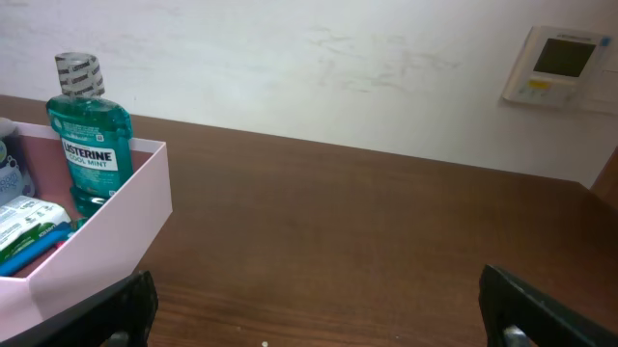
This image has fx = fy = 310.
how far r the fingers from the mouthwash bottle at <91, 120>
[a] 28.4 centimeters [b] 55.5 centimeters
-> a
